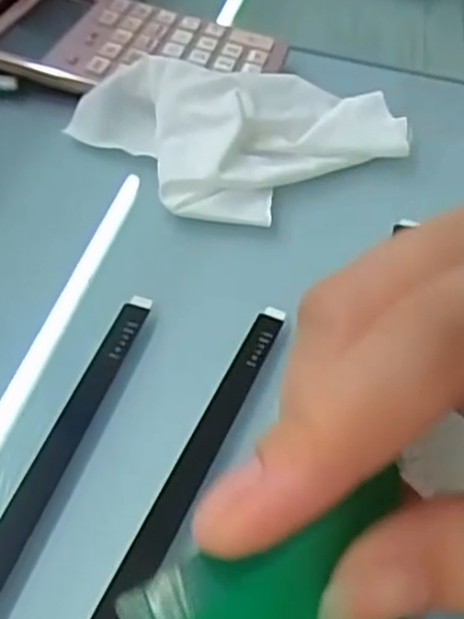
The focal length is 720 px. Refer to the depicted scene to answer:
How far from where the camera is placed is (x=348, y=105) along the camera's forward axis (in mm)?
382

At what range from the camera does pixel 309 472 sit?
10.4 cm

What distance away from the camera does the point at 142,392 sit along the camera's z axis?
0.835 feet

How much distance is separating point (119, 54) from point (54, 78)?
4.2 centimetres

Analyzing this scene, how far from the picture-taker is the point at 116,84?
0.38 meters

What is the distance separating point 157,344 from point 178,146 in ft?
0.40

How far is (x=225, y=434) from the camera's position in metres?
0.25

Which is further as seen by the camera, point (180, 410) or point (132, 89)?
point (132, 89)

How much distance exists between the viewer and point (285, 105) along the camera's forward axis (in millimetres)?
371

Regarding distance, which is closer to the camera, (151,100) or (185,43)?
(151,100)

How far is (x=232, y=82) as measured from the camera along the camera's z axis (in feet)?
1.18

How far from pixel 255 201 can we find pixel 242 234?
0.02 m

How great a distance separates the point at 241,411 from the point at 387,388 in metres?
0.15

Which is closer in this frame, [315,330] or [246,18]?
[315,330]

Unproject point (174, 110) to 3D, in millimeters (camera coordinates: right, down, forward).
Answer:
(-29, -98, 360)

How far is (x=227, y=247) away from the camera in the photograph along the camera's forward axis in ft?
1.04

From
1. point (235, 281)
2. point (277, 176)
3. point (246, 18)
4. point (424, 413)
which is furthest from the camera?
point (246, 18)

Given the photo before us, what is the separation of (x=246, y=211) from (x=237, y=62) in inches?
4.93

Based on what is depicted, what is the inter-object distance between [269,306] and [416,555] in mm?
183

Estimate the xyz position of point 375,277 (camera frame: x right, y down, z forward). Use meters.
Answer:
(0.024, -0.005, 0.120)

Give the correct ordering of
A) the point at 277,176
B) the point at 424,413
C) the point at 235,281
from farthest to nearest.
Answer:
1. the point at 277,176
2. the point at 235,281
3. the point at 424,413

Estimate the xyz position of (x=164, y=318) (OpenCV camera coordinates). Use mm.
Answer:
(-26, 4, 282)

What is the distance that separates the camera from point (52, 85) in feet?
1.27
